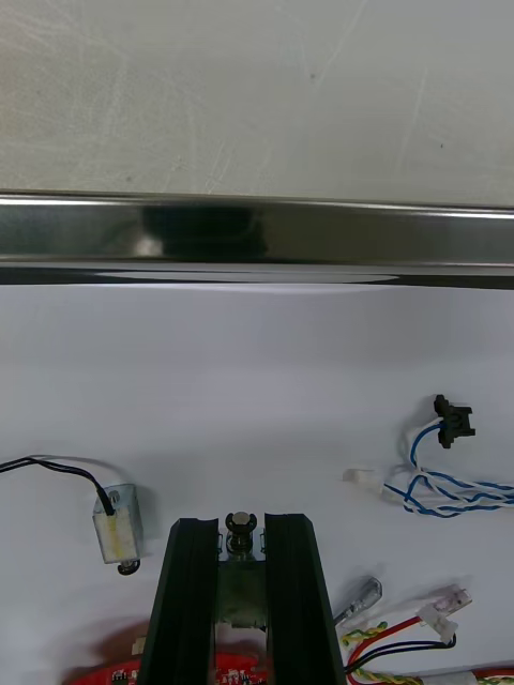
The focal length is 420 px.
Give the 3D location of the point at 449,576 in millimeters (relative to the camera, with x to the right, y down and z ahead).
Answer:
(78, 94, 160)

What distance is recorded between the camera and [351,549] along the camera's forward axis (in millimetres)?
149

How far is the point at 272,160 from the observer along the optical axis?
102 mm

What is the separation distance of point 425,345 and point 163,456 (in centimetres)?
8.4

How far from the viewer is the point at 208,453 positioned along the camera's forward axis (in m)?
0.13

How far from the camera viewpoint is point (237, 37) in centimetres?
9.3

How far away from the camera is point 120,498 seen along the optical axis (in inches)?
4.88

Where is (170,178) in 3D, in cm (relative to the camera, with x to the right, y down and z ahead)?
(-1.8, -3.7, 10.1)

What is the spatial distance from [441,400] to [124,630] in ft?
0.45

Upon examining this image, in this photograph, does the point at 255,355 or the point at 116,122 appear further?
the point at 255,355

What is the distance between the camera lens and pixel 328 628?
75 millimetres

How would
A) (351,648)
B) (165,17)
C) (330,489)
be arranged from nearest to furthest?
(165,17), (330,489), (351,648)

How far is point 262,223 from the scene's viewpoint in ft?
0.25

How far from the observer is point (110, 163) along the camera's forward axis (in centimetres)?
9.8

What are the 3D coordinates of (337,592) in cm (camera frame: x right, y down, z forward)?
(3.4, 9.7, 15.6)

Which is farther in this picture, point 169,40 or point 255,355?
point 255,355

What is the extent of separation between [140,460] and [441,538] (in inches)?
4.42

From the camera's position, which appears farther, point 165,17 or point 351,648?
point 351,648

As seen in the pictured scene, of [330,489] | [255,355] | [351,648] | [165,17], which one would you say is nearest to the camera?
[165,17]

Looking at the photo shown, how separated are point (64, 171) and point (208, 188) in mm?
34

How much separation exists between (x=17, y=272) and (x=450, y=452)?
0.14m

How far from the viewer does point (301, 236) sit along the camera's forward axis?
7.8 centimetres
